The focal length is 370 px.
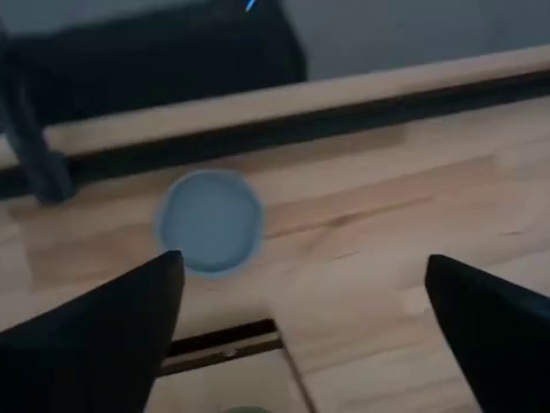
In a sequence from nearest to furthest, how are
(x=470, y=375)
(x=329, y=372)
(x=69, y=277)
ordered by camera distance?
(x=470, y=375) < (x=69, y=277) < (x=329, y=372)

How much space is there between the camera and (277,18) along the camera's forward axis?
271mm

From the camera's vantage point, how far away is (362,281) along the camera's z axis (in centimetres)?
29.8

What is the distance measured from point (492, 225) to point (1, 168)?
370 millimetres

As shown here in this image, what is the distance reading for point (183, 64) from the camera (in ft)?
0.86

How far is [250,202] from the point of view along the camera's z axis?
0.23 m

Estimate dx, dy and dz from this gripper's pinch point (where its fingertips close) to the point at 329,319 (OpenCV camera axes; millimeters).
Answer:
(32, 70, 186)

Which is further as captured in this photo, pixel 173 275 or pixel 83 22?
pixel 83 22

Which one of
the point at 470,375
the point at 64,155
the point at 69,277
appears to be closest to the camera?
the point at 470,375

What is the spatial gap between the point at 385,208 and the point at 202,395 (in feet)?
0.62

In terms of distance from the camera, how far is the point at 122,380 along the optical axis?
0.07 m

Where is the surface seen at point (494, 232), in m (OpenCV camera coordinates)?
(0.188, 0.022, 0.313)

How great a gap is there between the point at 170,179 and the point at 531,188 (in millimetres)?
301

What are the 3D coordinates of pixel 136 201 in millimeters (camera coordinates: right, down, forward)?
(-99, -4, 268)

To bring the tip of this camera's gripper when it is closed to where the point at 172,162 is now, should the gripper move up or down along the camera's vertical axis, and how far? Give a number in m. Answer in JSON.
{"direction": "up", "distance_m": 0.051}

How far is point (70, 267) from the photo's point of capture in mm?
264

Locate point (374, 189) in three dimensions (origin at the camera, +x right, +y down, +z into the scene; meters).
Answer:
(0.079, -0.013, 0.294)

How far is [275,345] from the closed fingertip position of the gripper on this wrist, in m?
0.16

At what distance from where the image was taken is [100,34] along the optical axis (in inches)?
10.03

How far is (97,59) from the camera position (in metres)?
0.26

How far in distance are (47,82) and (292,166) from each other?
0.18 metres

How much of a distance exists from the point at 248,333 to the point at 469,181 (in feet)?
0.72

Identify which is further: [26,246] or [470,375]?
[26,246]

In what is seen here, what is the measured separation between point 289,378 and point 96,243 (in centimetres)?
16.4

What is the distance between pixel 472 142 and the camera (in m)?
0.30

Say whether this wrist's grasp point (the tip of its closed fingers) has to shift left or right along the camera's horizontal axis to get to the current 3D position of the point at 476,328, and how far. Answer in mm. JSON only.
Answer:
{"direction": "right", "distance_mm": 36}
